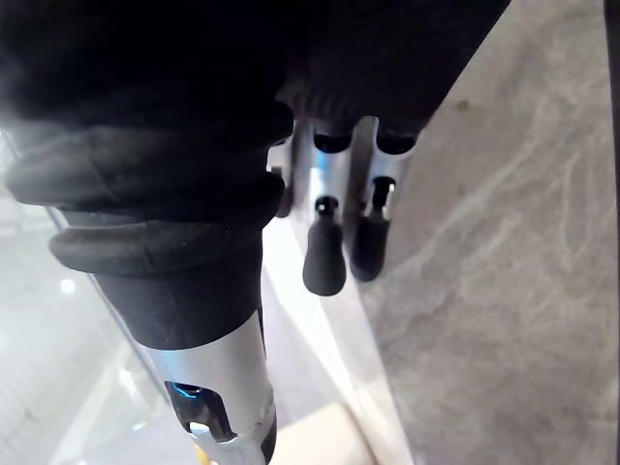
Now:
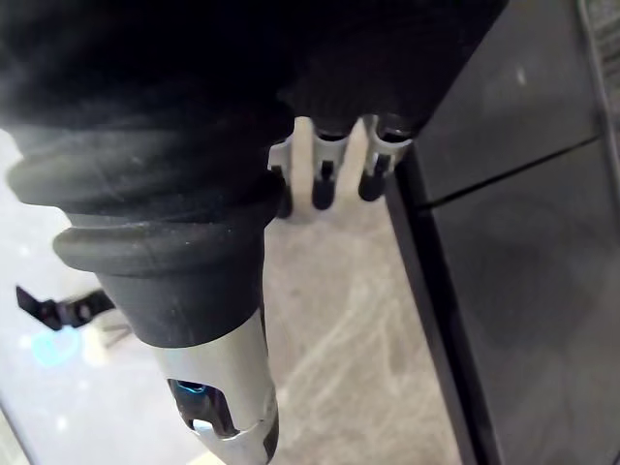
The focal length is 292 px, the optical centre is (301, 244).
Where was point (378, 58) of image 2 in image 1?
on the gripper
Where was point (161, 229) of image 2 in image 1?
on the gripper
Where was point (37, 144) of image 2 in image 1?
on the gripper
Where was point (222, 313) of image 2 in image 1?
on the gripper
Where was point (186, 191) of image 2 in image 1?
on the gripper
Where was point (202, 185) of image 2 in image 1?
on the gripper
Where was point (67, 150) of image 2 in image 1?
on the gripper
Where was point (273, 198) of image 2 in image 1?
on the gripper
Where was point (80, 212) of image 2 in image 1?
on the gripper
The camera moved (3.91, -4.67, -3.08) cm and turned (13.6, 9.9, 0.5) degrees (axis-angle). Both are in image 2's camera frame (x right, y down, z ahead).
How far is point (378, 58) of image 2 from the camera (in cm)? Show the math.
Same point in image 1: it moves with the camera, so can't triangulate
Estimated depth ≈ 6.1 cm
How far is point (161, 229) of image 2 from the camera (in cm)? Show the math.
Same point in image 1: it moves with the camera, so can't triangulate
Estimated depth ≈ 5.2 cm
